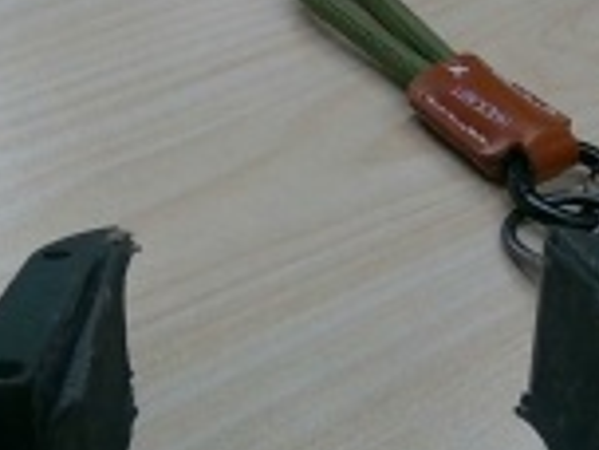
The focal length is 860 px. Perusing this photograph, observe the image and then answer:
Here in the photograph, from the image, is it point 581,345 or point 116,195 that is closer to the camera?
point 581,345

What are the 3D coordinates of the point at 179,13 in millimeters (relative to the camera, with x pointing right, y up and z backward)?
(-35, 61, -246)

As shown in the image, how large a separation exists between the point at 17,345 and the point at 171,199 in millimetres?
116

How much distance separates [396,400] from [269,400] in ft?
0.07

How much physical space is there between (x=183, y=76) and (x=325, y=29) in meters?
0.05

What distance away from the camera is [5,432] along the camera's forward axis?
0.221ft

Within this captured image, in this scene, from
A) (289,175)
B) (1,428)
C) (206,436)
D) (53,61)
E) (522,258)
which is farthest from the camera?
(53,61)

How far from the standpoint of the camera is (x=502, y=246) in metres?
0.18

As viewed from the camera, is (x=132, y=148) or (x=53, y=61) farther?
(x=53, y=61)

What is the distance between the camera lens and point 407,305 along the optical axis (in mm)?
166

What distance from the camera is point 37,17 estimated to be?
0.24 m

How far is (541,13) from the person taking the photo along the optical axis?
0.25 meters

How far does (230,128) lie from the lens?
206 mm

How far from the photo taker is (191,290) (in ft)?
0.55

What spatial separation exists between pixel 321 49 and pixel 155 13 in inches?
1.98

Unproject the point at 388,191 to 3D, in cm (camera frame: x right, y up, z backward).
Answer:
(1.9, 0.7, -19.1)

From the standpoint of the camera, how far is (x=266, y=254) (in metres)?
0.17

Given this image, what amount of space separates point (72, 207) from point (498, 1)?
14.4cm

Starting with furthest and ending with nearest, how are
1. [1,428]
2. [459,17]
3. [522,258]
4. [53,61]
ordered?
[459,17] > [53,61] > [522,258] > [1,428]

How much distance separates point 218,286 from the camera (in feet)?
0.55

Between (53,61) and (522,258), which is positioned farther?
(53,61)

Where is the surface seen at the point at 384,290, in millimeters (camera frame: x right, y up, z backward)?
(16, -13, -169)
